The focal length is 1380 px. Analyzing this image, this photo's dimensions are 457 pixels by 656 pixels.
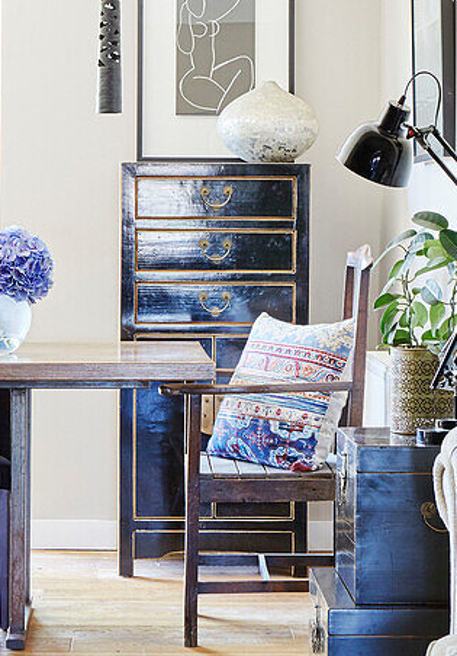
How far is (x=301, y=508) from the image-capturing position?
15.2 feet

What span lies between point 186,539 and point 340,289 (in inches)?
61.7

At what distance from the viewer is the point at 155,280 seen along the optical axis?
4.69 meters

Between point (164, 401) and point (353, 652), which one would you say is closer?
point (353, 652)

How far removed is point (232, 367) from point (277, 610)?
0.87m

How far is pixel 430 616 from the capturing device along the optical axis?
283cm

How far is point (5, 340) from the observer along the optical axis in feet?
12.7

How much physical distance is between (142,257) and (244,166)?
46 cm

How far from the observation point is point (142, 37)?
4.99 meters

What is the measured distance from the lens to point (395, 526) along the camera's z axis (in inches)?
112

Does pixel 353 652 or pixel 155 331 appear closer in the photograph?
pixel 353 652

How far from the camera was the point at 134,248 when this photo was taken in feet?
15.4

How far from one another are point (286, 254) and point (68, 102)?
3.32 feet

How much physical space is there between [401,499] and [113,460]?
2346 mm

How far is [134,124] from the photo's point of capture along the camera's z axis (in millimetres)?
5034

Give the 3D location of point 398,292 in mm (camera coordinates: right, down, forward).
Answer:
(597, -127, 4922)

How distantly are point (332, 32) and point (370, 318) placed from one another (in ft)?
3.48

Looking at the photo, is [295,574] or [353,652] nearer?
[353,652]

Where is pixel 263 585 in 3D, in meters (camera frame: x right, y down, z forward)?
(0.09, 0.71, 3.87)

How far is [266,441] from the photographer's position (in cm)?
405

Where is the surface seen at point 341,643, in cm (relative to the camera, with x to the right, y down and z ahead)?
(23, 63, 282)
